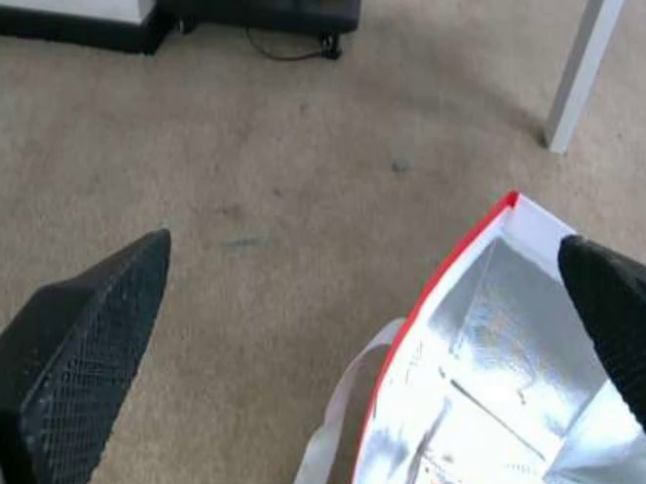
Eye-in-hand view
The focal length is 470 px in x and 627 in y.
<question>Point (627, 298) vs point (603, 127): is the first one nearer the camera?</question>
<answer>Yes</answer>
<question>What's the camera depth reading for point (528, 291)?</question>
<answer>Roughly 30.3 cm</answer>
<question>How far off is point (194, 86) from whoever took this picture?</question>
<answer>Roughly 88.2 cm</answer>
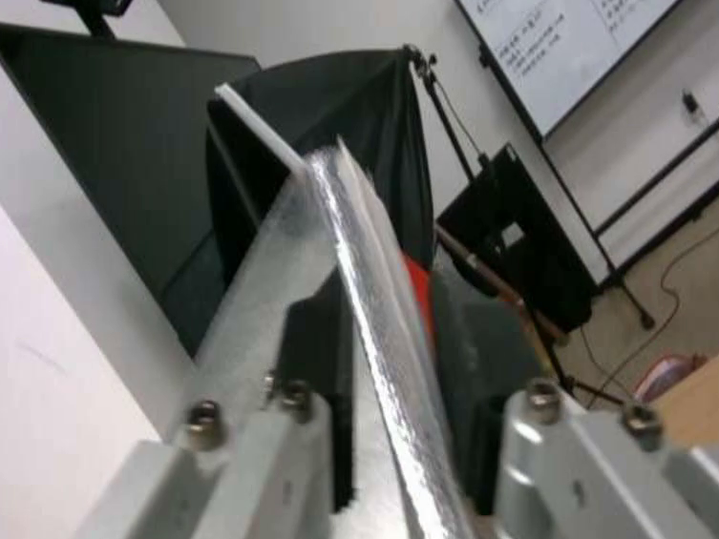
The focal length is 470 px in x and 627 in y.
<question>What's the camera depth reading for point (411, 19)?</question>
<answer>Roughly 234.2 cm</answer>
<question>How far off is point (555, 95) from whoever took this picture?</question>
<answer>Roughly 213.8 cm</answer>
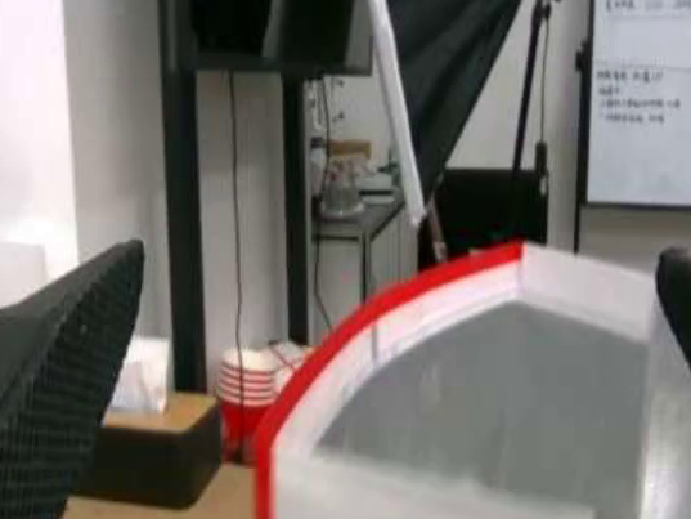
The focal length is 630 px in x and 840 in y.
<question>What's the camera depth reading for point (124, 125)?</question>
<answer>Roughly 87.9 cm</answer>
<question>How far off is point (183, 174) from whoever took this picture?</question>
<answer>Roughly 86.6 cm</answer>
